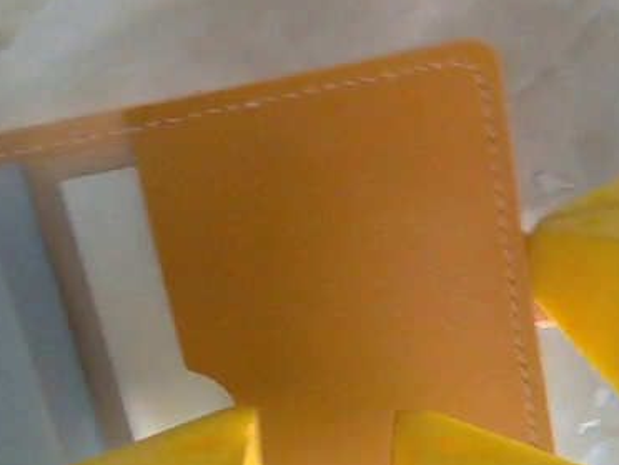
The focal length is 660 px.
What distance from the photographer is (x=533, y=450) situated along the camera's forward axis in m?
0.077

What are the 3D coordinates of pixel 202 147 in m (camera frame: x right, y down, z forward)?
(-0.018, -0.014, 0.109)

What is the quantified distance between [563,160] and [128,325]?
12.4 centimetres

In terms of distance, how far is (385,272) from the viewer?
0.118m

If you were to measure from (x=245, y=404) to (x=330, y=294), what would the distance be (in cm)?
2.5

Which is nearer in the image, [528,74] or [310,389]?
[310,389]

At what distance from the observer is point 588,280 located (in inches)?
4.66

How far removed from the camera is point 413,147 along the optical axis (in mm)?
113

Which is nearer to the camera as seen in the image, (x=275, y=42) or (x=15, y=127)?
(x=15, y=127)

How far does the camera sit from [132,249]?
114mm

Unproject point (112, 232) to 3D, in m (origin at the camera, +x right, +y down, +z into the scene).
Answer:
(-0.033, 0.000, 0.112)

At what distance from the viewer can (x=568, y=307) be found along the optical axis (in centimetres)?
12.5

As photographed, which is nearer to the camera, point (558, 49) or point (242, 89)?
point (242, 89)

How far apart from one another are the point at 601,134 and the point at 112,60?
14.1 centimetres

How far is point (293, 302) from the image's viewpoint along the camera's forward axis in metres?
0.116

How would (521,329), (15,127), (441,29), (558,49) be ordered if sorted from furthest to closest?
(558,49), (441,29), (521,329), (15,127)

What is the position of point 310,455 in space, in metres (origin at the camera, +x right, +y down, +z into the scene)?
(0.000, 0.040, 0.120)

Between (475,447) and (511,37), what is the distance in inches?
4.55

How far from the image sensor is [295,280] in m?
0.116

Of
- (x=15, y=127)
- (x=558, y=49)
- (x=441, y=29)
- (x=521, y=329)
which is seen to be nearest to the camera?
(x=15, y=127)

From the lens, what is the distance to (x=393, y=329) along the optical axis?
0.393ft
